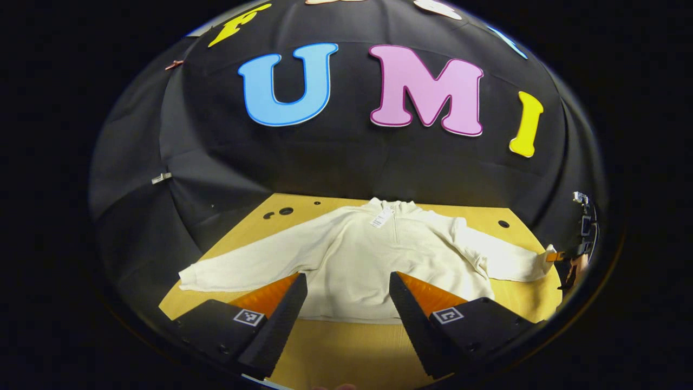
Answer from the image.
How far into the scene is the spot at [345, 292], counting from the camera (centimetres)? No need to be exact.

30

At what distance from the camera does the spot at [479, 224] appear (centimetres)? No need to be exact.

45

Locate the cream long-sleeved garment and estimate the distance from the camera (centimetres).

[373, 260], 37 cm

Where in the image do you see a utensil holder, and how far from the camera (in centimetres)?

Can't see any utensil holder

